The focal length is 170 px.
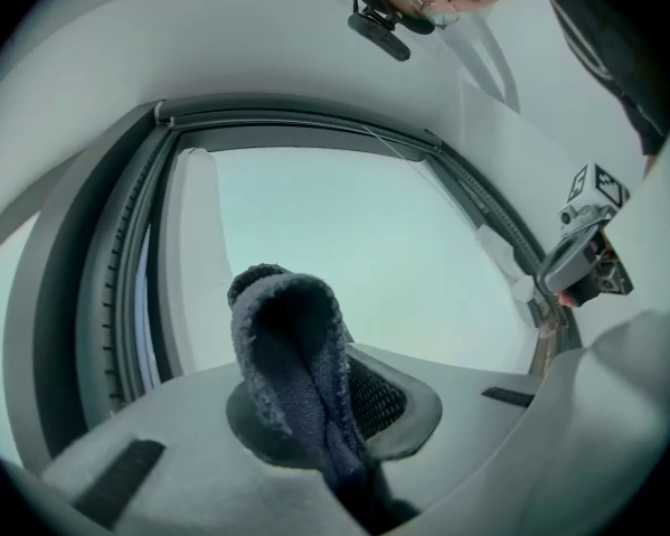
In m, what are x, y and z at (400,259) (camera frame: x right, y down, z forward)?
(0.136, -0.018, 0.335)

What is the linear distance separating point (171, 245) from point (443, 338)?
1.573 feet

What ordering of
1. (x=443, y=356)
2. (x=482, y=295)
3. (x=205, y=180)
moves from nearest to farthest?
(x=205, y=180) → (x=443, y=356) → (x=482, y=295)

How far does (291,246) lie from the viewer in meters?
0.256

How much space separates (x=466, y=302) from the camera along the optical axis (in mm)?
360

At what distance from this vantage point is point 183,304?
0.152m

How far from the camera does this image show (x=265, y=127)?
28.1 centimetres

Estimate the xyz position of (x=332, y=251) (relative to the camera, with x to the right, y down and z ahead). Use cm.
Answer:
(-0.4, -2.8, 28.2)

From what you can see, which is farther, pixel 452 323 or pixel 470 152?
pixel 470 152

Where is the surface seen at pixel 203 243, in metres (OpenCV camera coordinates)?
(-0.181, -0.033, 0.193)

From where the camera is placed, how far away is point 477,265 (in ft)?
1.384

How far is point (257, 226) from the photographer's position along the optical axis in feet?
0.804

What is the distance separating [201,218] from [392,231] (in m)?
0.356

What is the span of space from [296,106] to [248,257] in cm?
30.7

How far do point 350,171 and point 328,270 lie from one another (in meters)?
0.271

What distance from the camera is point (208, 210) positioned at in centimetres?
21.3

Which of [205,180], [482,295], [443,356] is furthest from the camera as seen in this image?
[482,295]

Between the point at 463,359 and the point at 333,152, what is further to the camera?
the point at 333,152

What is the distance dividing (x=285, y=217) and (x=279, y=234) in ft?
0.119

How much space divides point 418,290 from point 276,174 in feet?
1.210

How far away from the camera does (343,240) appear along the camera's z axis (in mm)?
299

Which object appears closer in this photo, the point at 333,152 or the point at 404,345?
the point at 404,345

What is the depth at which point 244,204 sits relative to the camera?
249 mm
